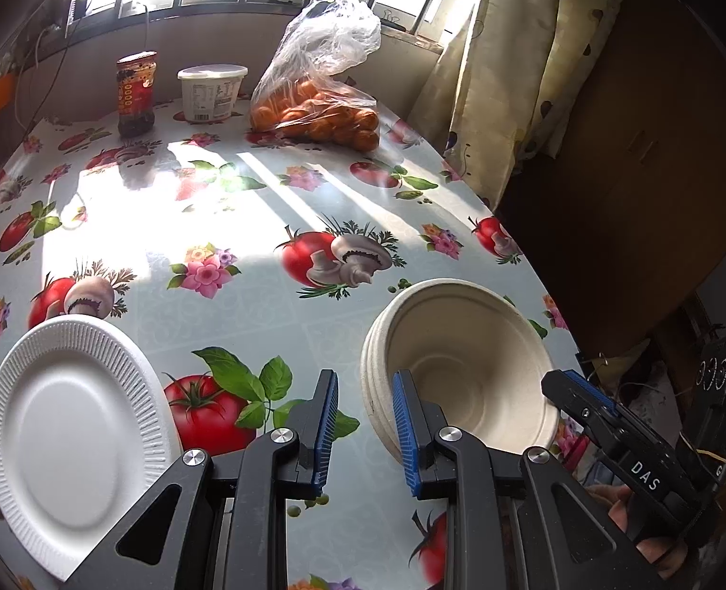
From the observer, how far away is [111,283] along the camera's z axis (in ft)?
0.55

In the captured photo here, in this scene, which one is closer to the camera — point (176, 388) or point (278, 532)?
point (278, 532)

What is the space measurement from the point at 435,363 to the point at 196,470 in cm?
16.0

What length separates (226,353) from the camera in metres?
0.17

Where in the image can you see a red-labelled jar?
(136, 95)

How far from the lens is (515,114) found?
0.44m

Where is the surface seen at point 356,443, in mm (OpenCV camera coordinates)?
(-4, 92, 165)

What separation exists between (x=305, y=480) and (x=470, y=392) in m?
0.15

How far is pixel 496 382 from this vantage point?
17.7cm

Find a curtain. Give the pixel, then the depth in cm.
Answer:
(498, 95), 43.0 cm

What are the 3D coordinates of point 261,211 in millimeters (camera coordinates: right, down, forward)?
(-99, -83, 266)

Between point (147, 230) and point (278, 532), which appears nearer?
point (278, 532)

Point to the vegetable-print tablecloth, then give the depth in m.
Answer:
[250,290], 0.209 m

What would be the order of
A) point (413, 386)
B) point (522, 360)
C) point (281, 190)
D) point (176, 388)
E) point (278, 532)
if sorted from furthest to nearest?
point (281, 190) > point (522, 360) > point (176, 388) > point (413, 386) > point (278, 532)

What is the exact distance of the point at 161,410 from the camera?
11.6 centimetres

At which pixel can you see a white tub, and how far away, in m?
[212,93], 0.323 m

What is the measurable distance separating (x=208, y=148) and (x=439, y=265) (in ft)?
1.08

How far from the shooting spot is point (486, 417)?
0.553 feet

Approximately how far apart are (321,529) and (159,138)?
49.3cm

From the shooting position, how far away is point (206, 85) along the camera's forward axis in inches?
12.02

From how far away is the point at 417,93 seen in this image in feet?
2.14

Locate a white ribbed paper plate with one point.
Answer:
[74, 442]
